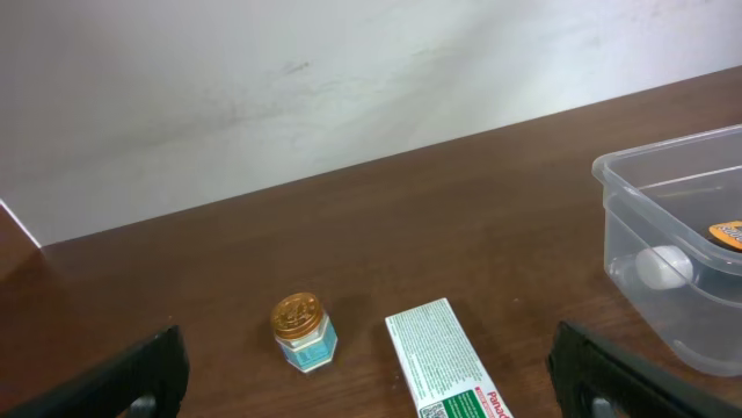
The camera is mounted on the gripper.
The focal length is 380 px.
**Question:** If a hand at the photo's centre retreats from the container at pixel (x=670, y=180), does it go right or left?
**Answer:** Left.

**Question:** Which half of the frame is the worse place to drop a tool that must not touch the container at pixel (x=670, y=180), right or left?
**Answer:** Right.

